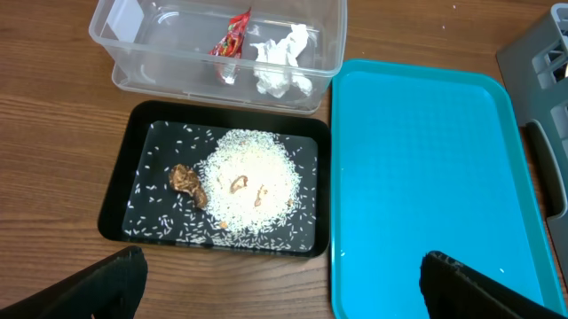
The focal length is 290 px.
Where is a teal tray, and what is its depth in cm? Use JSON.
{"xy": [432, 193], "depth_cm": 41.7}
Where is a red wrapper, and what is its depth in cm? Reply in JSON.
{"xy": [227, 48], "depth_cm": 42.0}
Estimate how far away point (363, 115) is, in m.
0.45
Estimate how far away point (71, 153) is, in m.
0.39
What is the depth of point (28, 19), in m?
0.46
